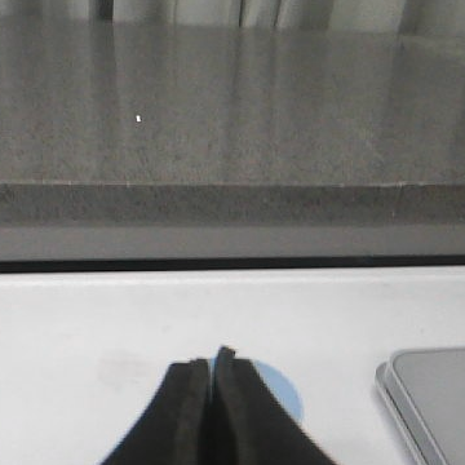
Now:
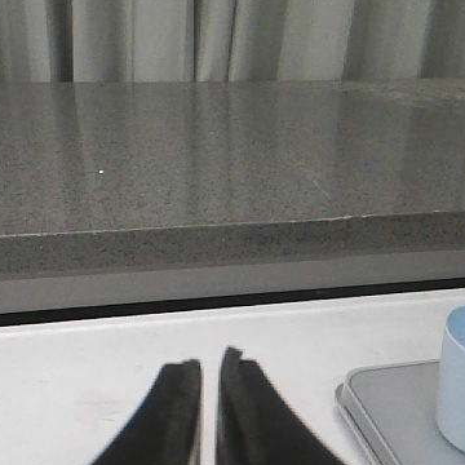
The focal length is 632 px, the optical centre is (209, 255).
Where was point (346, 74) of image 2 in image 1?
[403, 27]
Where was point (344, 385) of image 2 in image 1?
[387, 365]
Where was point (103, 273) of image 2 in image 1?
[135, 227]
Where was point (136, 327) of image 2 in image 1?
[166, 286]
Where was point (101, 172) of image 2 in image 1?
[138, 119]
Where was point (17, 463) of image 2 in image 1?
[36, 422]
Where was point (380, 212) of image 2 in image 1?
[437, 179]
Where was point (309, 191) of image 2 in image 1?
[360, 152]
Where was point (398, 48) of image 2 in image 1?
[462, 1]
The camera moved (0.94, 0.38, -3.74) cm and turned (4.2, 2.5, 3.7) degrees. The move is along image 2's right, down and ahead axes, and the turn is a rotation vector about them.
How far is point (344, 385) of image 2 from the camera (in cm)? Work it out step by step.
In image 1: (387, 365)
Lens distortion: small
Corrected for the turn = (387, 365) rotated by (-4.2, -2.5, -3.7) degrees = (368, 401)
Disparity in x = 368 - 344 = 24 px
Pixels from centre = 368 - 209 = 159 px
Depth = (focal length × move right - pixels from centre × move ahead) / disparity = (632 × 0.94 - 159 × (-3.74)) / 24 = (594.08 - (-594.66)) / 24 = 1188.74 / 24 = 49.5 cm
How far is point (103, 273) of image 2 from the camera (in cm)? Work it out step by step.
In image 1: (135, 227)
Lens distortion: small
Corrected for the turn = (135, 227) rotated by (-4.2, -2.5, -3.7) degrees = (107, 279)
Disparity in y = 279 - 273 = 6 px, too small to triangulate
Depth ≈ 60.1 cm
